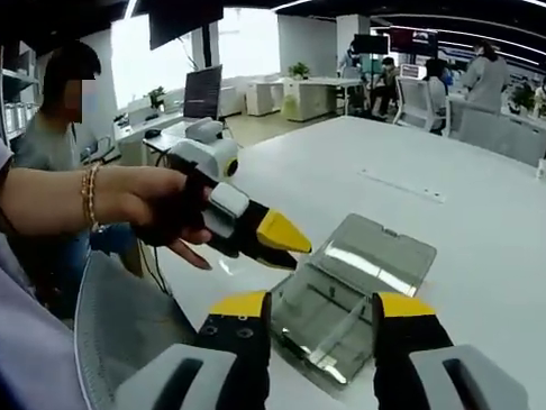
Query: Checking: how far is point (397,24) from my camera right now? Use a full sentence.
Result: Point (397,24) lies at roughly 4.25m from the camera.
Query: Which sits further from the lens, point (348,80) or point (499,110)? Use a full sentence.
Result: When point (499,110) and point (348,80) are compared by camera distance, the farther is point (348,80).
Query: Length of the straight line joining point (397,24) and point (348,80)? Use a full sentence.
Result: Point (397,24) and point (348,80) sit about 3.13m from each other.
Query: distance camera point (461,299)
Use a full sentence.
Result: Point (461,299) appears at a camera distance of 0.27m.
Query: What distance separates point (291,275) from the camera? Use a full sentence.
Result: Looking through the camera, point (291,275) is about 0.34m away.
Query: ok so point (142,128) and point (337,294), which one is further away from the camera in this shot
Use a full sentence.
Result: Of point (142,128) and point (337,294), the camera is farther from point (142,128).
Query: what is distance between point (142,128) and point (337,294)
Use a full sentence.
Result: Taking depth into account, point (142,128) and point (337,294) are 2.27m apart.
